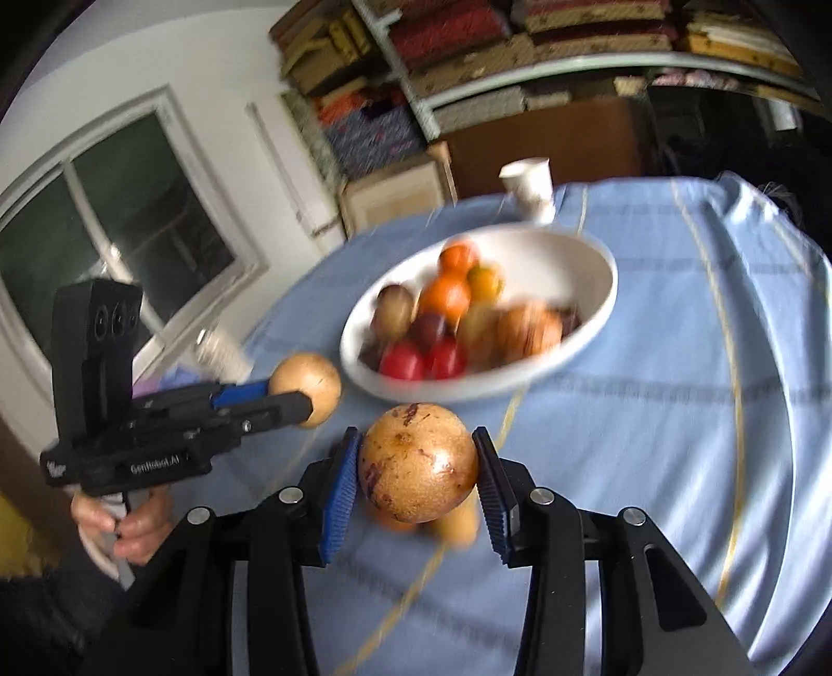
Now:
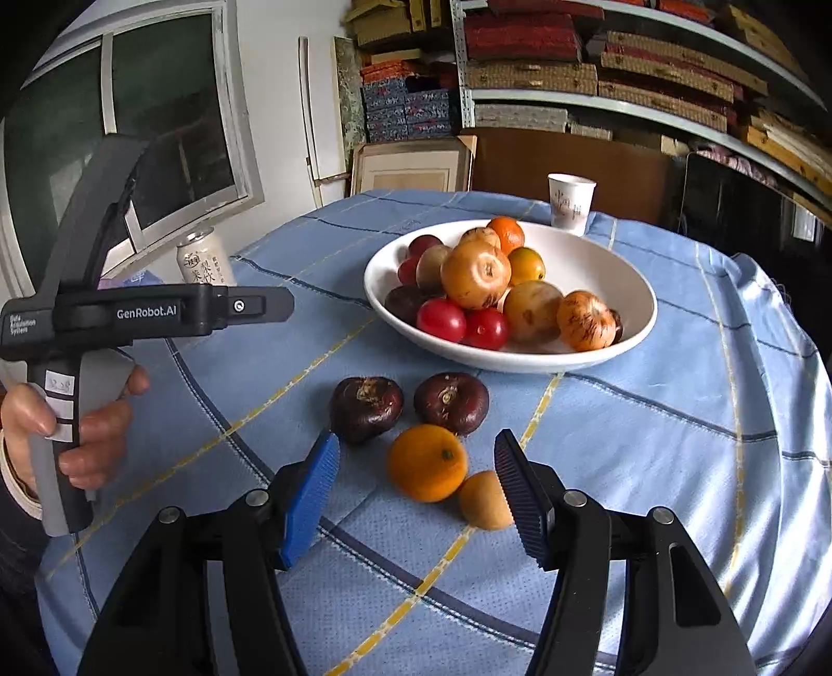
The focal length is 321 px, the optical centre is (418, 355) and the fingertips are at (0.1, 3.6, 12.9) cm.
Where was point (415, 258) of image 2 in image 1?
[382, 307]
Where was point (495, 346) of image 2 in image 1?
[454, 375]
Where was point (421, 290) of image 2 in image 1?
[388, 336]
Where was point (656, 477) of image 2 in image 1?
[633, 465]
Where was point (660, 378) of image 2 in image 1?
[639, 351]
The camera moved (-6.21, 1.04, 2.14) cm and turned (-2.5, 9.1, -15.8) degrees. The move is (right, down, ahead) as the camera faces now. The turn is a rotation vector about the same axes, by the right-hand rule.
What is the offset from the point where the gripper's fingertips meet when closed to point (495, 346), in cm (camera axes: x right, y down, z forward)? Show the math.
Same point in image 1: (454, 375)
Lens distortion: small
Without the rotation = (454, 375) rotated by (2.5, -9.1, 15.8) degrees = (399, 363)
Parallax in x = 399 - 495 = -96 px
Pixels from centre = 399 - 418 = -19 px
Depth = (focal length * move right - pixels from centre * move ahead) / parallax = (321 * (-6.21) - (-19) * 2.14) / (-96) = (-1993.41 - (-40.66)) / (-96) = -1952.75 / (-96) = 20.3 cm
Right of the camera = (x - centre x) * depth / focal length = (495 - 418) * 20.3 / 321 = 4.9 cm
Down from the camera = (y - centre y) * depth / focal length = (346 - 355) * 20.3 / 321 = -0.6 cm
From the fingertips = (right, down, depth) - fingertips = (4.9, -0.6, 20.3) - (0.1, 3.6, 12.9) = (4.8, -4.2, 7.4) cm
Would the fingertips close on that exact spot? no
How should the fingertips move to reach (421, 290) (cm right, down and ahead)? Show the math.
Same point in image 1: (388, 336)
Lens distortion: small
Without the rotation = (388, 336) rotated by (2.5, -9.1, 15.8) degrees = (344, 307)
Parallax in x = 344 - 421 = -77 px
Pixels from centre = 344 - 418 = -74 px
Depth = (focal length * move right - pixels from centre * move ahead) / parallax = (321 * (-6.21) - (-74) * 2.14) / (-77) = (-1993.41 - (-158.36)) / (-77) = -1835.05 / (-77) = 23.8 cm
Right of the camera = (x - centre x) * depth / focal length = (421 - 418) * 23.8 / 321 = 0.2 cm
Down from the camera = (y - centre y) * depth / focal length = (290 - 355) * 23.8 / 321 = -4.8 cm
From the fingertips = (right, down, depth) - fingertips = (0.2, -4.8, 23.8) - (0.1, 3.6, 12.9) = (0.1, -8.4, 10.9) cm
Would the fingertips close on that exact spot? no
